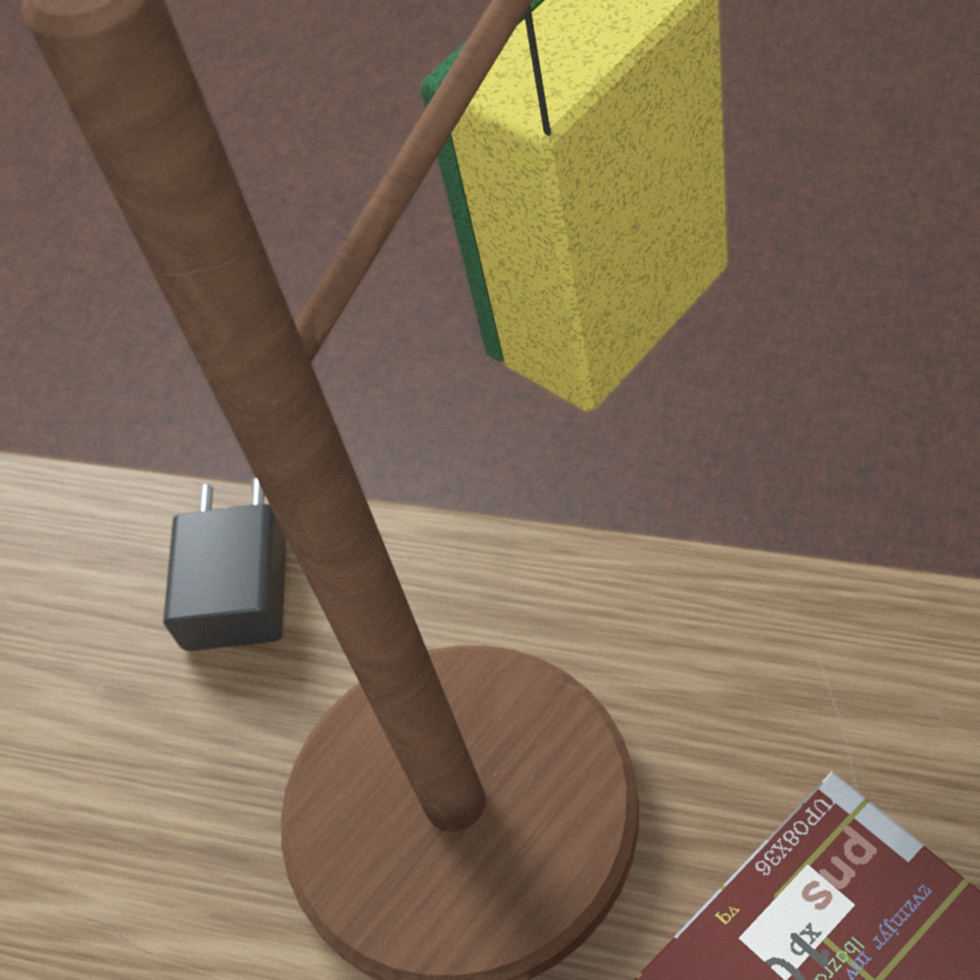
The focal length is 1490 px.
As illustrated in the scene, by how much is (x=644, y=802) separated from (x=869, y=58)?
130.0 cm

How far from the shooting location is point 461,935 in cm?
42.3

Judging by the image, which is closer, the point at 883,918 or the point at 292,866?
the point at 883,918

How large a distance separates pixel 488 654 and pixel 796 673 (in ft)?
0.32

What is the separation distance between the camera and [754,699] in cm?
46.5

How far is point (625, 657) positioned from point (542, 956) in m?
0.10

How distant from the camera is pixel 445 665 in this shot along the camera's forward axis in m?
0.47

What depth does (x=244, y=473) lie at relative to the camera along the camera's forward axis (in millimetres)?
1395

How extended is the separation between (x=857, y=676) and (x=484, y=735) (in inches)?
4.62

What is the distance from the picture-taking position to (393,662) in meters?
0.35

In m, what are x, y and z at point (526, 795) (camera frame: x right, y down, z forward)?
(0.011, 0.091, 0.444)

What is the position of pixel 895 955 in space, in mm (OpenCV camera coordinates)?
(94, 108, 346)

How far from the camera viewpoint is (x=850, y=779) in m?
0.45

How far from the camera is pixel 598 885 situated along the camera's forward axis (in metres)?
0.42

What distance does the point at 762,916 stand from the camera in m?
0.36

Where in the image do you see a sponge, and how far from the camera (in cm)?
(592, 190), 33.6 cm

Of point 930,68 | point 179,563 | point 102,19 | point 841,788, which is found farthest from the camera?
point 930,68

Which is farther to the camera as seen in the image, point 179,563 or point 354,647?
point 179,563
